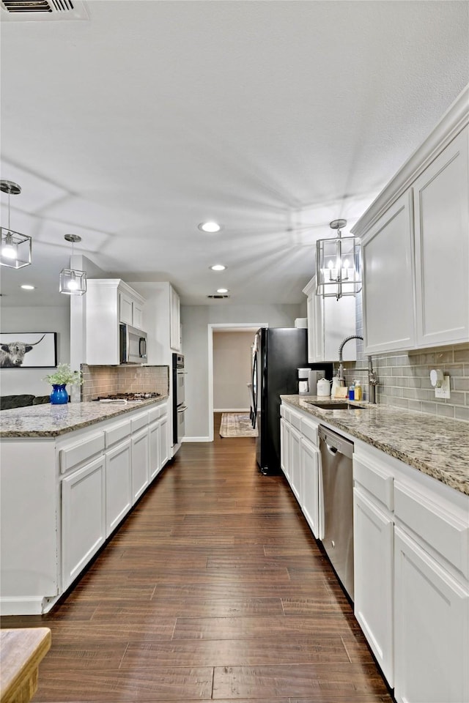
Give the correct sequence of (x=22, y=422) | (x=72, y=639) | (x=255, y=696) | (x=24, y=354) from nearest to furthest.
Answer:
(x=255, y=696), (x=72, y=639), (x=22, y=422), (x=24, y=354)

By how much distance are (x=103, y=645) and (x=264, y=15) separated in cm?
249

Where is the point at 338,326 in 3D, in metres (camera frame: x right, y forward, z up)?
(1.03, 3.59, 0.25)

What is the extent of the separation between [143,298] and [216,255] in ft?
4.67

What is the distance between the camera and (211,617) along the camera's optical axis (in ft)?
5.65

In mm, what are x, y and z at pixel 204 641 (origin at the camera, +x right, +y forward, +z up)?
(-129, 1570, -1255)

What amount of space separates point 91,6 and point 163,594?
2.50m

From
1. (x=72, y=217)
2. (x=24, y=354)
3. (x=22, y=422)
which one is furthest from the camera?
(x=24, y=354)

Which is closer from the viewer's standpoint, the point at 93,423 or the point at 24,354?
the point at 93,423

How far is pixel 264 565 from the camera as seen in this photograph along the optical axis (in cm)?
217

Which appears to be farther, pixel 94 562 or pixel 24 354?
pixel 24 354

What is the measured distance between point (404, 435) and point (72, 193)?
8.06 ft

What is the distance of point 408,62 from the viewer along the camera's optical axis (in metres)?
1.42

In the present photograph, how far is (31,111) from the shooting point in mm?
1668

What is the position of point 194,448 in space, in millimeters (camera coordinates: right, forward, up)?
(-620, 5629, -1508)

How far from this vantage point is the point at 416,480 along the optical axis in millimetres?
1111

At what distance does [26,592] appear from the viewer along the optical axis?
176 centimetres

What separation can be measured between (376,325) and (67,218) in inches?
94.9

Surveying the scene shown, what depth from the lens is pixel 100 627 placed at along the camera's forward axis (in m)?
1.66

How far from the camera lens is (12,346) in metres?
6.51

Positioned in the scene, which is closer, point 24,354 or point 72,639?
point 72,639

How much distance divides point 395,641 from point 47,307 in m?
6.92

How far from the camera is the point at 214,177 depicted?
2.25 meters
